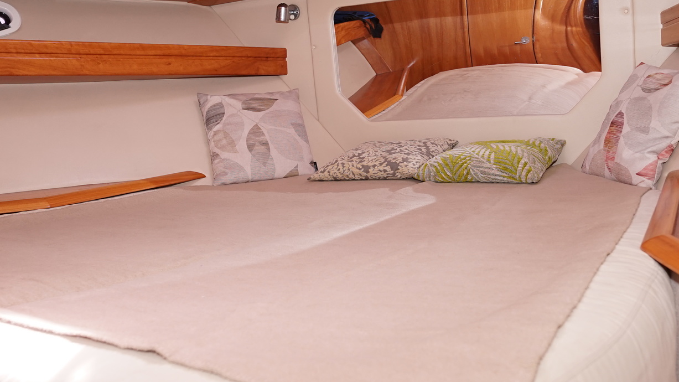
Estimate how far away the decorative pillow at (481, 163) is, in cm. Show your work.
Opposite edges: (426, 161), (556, 161)
True size ~ 42.7 cm
Apparent size = 556 - 426 = 130 px
Focal length ~ 650 px
Distance = focal length * true size / apparent size = 650 * 42.7 / 130 = 213.5 cm
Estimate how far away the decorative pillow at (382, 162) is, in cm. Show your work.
Opposite edges: (309, 178), (457, 141)
True size ~ 54.5 cm
Apparent size = sqrt((457 - 309)**2 + (178 - 141)**2) = 153 px
Distance = focal length * true size / apparent size = 650 * 54.5 / 153 = 231.5 cm
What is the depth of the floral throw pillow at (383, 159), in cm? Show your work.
Opposite edges: (309, 178), (457, 141)
True size ~ 54.4 cm
Apparent size = sqrt((457 - 309)**2 + (178 - 141)**2) = 153 px
Distance = focal length * true size / apparent size = 650 * 54.4 / 153 = 231.1 cm
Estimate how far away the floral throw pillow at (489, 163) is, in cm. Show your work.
Opposite edges: (427, 160), (556, 160)
True size ~ 42.5 cm
Apparent size = 556 - 427 = 129 px
Distance = focal length * true size / apparent size = 650 * 42.5 / 129 = 214.1 cm
